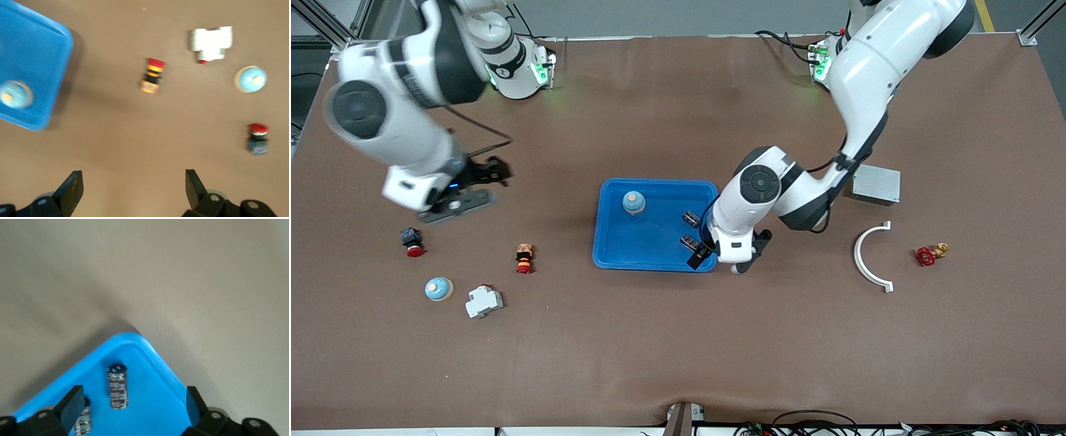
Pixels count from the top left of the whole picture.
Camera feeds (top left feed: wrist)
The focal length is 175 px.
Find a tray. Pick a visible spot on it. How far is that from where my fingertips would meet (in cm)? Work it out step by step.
Where the fingertips would meet: at (133, 173), depth ≈ 16.4 cm
Tray: at (36, 54), depth ≈ 40.6 cm
Forward = object depth - fingertip depth = 40.6 - 16.4 = 24.2 cm
Right of the fingertips ≈ -24.4 cm
Down from the fingertips ≈ -18.8 cm
Straight-line distance = sqrt(forward^2 + right^2 + down^2) = sqrt(24.2^2 + (-24.4)^2 + (-18.8)^2) = 39.2 cm
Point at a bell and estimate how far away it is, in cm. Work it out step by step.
Position in the image: (13, 94)
Edges: (16, 81), (16, 109)
Apparent size = 109 - 81 = 28 px
Actual size ≈ 6.6 cm
Depth = focal length * actual size / apparent size = 175 * 6.6 / 28 = 41.2 cm
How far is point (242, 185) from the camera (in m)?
0.519
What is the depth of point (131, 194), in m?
0.525
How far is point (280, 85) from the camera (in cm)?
43.8
